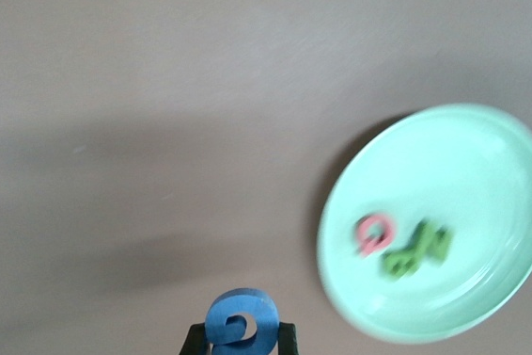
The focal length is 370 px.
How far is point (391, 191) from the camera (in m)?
0.296
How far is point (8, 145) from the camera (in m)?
0.252
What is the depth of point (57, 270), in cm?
28.1
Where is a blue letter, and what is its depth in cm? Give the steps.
Position in the image: (240, 327)
Endpoints: (205, 327), (278, 327)
Size in the image = 278 - 205 = 73 px
Physical size ≈ 3.0 cm
Depth = focal length × physical size / size in the image = 370 × 3.0 / 73 = 15.2 cm
